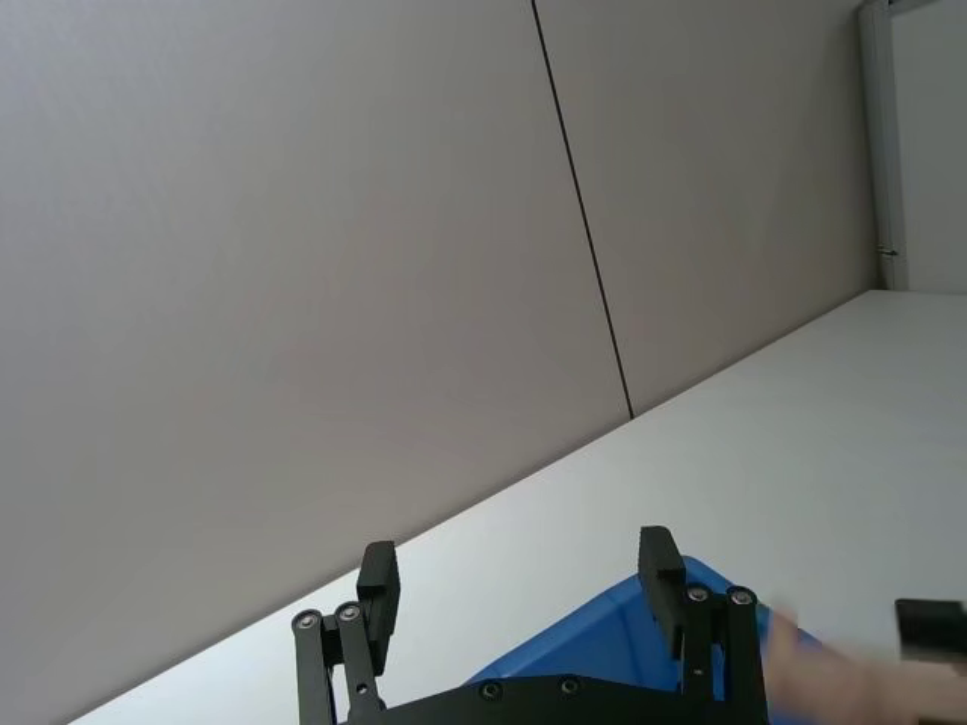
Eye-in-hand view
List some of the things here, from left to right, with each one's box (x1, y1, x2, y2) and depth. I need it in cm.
black object: [293, 527, 768, 725], 13.7 cm
blue plastic bin: [471, 557, 771, 698], 31.8 cm

